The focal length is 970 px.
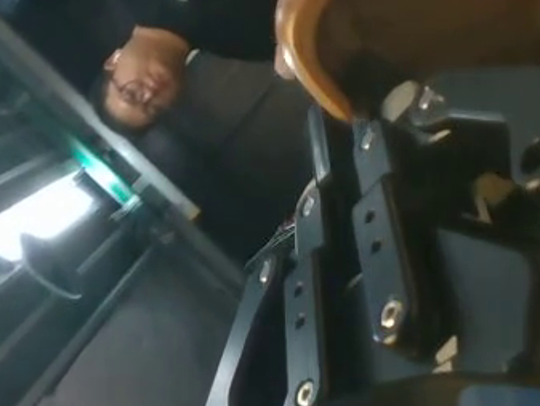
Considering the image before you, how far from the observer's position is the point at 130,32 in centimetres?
227.4

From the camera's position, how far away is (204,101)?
4459mm

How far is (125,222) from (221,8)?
2114mm

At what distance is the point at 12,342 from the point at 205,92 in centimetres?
183.5

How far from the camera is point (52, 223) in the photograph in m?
3.69

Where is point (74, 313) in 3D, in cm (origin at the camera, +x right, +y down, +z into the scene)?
(-67.4, 38.1, 333.3)

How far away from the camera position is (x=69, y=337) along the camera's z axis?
321.0 centimetres

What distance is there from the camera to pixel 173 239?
431.6 cm

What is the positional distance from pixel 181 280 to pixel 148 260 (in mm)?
197

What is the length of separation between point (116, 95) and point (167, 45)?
0.17 m

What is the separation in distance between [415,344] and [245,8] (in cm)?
204.1

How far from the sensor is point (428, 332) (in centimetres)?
15.3

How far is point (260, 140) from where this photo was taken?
14.612ft

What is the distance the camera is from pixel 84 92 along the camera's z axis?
14.491ft

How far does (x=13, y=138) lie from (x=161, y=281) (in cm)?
87.4

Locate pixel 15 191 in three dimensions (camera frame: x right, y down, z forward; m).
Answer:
(-0.966, -0.042, 3.683)

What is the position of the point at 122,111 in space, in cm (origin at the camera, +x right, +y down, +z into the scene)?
(-34.4, -21.3, 227.5)

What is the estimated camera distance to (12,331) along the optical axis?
3027 mm
